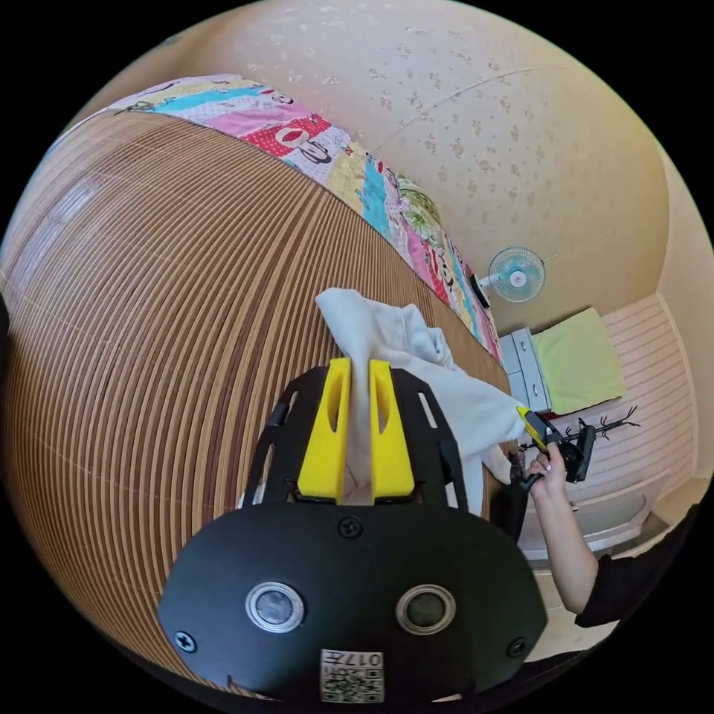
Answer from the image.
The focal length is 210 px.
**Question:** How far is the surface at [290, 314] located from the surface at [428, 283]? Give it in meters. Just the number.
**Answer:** 0.541

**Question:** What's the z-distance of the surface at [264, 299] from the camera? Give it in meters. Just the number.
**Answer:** 0.209

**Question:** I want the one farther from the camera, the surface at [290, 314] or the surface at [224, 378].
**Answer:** surface at [290, 314]

